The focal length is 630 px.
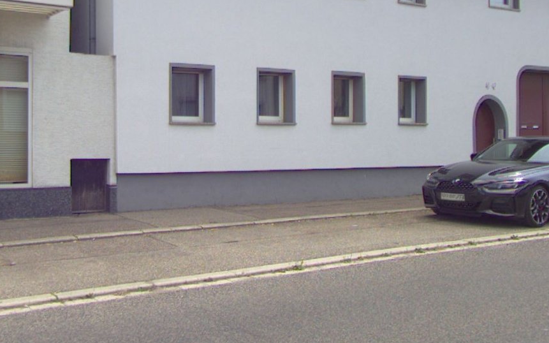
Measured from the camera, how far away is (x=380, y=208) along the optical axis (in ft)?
39.5

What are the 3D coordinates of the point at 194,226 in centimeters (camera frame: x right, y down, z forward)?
(-119, 78, 919)

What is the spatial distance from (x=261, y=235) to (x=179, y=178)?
2872 mm

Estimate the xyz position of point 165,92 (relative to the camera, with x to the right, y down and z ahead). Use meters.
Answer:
(-1.91, -1.32, 10.81)

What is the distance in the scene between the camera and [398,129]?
1447cm

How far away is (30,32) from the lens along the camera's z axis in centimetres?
923

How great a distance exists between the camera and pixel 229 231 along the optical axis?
8903 mm

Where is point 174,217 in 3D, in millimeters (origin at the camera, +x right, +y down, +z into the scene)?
(-1573, 688, 9766)

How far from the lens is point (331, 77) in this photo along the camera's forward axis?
1427cm

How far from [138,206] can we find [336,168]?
15.4ft

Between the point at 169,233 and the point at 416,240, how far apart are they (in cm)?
328

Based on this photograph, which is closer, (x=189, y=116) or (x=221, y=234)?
(x=221, y=234)

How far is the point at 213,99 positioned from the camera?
11412mm

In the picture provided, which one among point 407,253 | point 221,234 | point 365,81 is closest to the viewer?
point 407,253

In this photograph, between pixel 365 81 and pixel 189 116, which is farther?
pixel 365 81

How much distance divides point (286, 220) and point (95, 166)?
3.24 meters

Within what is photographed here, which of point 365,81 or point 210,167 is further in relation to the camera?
point 365,81

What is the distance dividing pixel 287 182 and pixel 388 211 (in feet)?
6.94

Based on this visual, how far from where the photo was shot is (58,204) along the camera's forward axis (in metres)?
9.64

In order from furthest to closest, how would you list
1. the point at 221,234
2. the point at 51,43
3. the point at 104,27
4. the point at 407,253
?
the point at 104,27 > the point at 51,43 > the point at 221,234 > the point at 407,253

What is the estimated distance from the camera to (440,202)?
11120mm

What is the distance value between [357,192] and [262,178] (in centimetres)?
250

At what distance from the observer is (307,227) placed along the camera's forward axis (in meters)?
9.55
